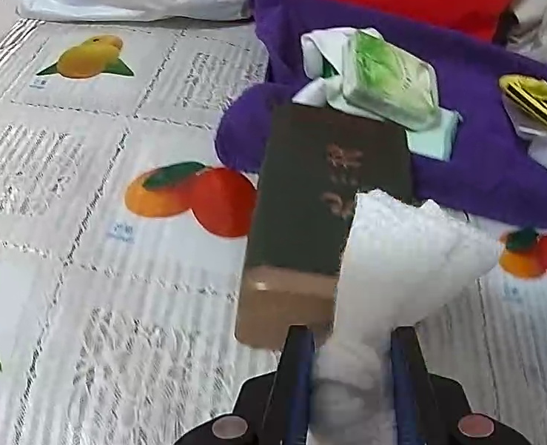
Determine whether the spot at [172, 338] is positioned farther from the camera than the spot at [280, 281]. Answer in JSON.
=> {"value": true}
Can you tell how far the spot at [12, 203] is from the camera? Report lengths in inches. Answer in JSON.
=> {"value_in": 10.0}
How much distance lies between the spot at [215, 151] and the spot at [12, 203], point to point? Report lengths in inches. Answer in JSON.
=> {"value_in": 5.4}
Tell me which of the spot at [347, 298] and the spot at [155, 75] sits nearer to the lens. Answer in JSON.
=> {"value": "spot at [347, 298]"}
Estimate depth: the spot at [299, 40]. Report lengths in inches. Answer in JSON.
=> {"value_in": 15.0}
